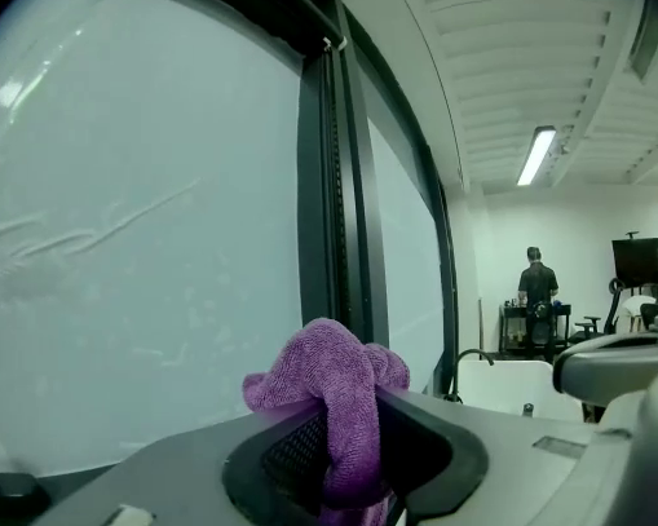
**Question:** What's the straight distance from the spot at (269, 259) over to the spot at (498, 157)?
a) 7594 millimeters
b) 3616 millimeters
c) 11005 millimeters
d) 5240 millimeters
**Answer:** b

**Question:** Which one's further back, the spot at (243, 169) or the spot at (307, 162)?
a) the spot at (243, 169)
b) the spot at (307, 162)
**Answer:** b

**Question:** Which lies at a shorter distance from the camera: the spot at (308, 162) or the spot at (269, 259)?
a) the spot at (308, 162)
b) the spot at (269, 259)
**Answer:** b

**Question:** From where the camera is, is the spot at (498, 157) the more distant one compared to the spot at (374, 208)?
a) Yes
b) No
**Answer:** a

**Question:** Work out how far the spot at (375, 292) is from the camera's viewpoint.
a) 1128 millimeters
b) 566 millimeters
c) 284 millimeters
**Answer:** c

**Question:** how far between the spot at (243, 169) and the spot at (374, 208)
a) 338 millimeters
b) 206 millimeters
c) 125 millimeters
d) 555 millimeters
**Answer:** b

